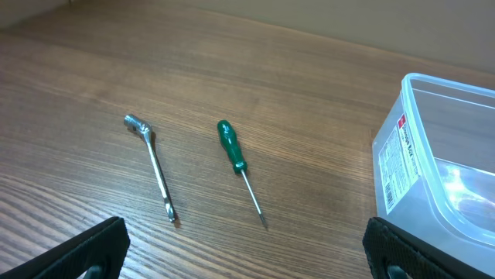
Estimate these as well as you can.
Q1. Looking at the front of a transparency of this image, is the silver socket wrench at (155, 168) on the left or right of the green screwdriver at (239, 164)?
A1. left

Q2. If a tool must reach the green screwdriver at (239, 164) from the side not facing the silver socket wrench at (155, 168), is that left or right, from the camera's view?
A2. right

